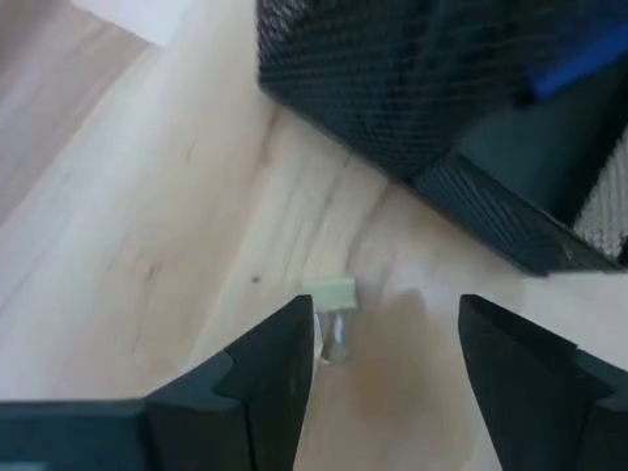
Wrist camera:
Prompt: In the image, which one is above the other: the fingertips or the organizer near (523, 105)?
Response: The organizer near (523, 105).

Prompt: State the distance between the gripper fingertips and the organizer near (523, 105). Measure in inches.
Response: 3 in.

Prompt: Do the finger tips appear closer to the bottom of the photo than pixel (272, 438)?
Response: No.

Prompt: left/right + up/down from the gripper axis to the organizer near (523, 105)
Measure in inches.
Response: Right: 2 in, up: 2 in.

